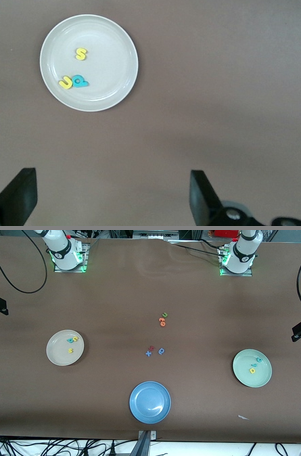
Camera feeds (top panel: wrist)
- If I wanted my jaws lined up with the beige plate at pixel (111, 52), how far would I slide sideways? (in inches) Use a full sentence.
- The side offset from the fingertips to the beige plate at pixel (111, 52) works out to 1.2 in to the left.
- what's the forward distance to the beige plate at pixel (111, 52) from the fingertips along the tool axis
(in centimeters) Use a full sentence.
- The axial distance from the jaws to the beige plate at pixel (111, 52) is 39.3 cm.
